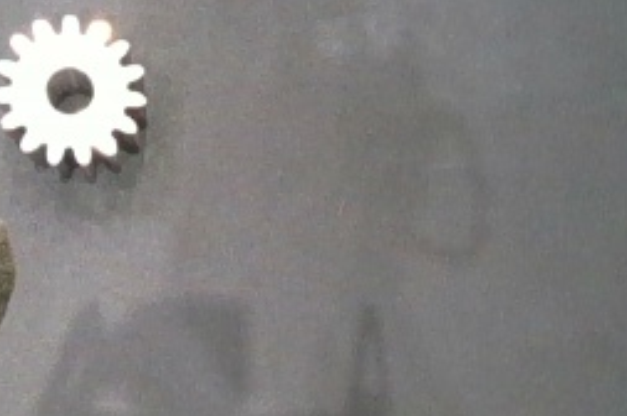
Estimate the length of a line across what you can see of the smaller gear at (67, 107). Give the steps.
Real size ≈ 4.8 cm
Endpoints: (64, 160), (75, 14)
Size in the image = sqrt((75 - 64)^2 + (160 - 14)^2) = 146 px
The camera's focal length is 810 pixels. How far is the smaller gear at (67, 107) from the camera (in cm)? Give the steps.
Depth = focal length * real size / size in the image = 810 * 4.8 / 146 = 26.6 cm
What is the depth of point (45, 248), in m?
0.294
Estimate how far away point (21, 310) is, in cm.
29.3
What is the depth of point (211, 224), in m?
0.301
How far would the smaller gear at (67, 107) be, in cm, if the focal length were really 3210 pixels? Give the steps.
Depth = focal length * real size / size in the image = 3210 * 4.8 / 146 = 105.5 cm
